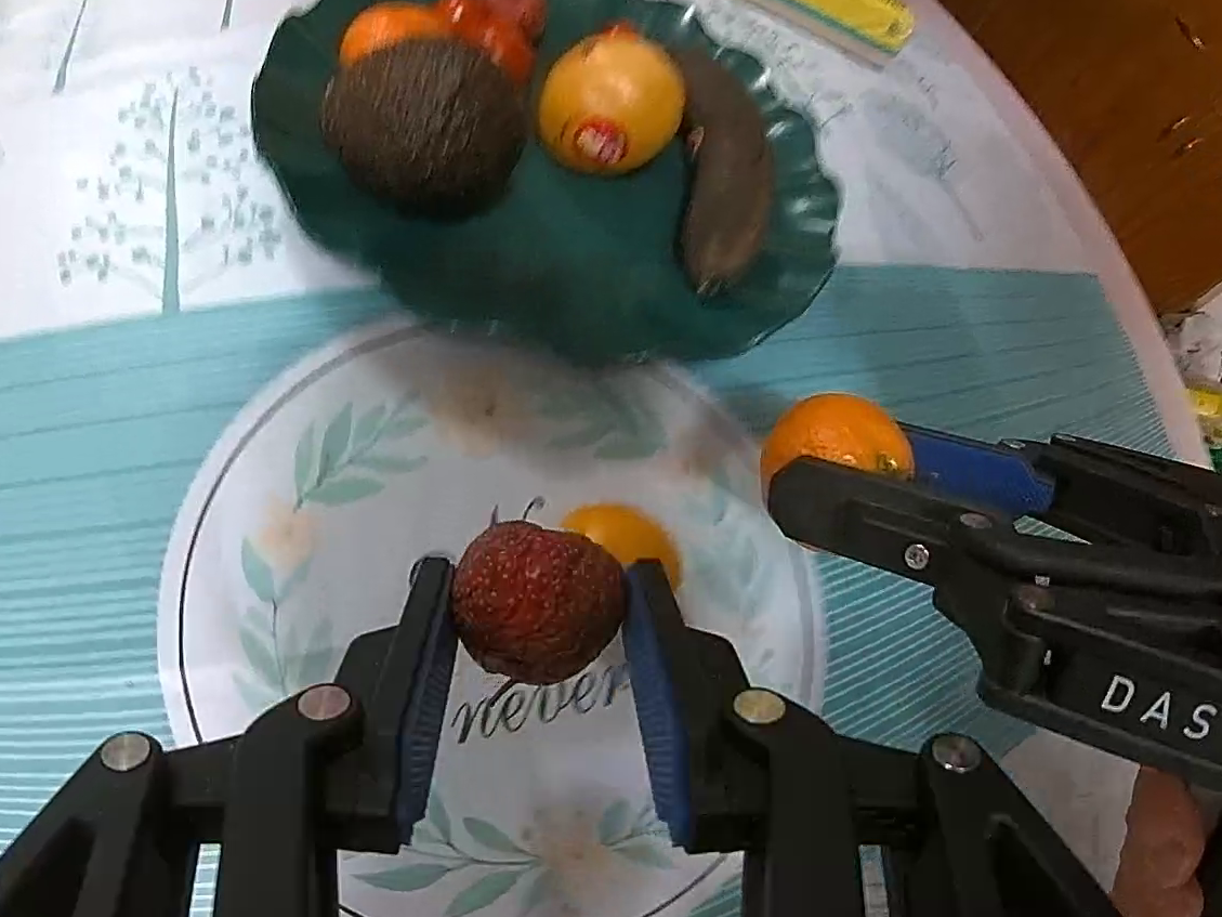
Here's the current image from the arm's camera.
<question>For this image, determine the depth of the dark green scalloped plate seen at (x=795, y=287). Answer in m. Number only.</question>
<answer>0.23</answer>
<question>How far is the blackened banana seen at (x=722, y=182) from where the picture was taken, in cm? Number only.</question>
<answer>23</answer>
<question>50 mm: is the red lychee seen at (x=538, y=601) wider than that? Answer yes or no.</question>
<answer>No.</answer>
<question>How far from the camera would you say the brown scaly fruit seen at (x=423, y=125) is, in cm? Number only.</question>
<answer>18</answer>
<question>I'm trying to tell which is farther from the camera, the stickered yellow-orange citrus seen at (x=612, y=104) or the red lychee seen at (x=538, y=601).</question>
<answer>stickered yellow-orange citrus</answer>
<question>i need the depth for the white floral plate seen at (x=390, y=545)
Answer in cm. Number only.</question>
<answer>18</answer>
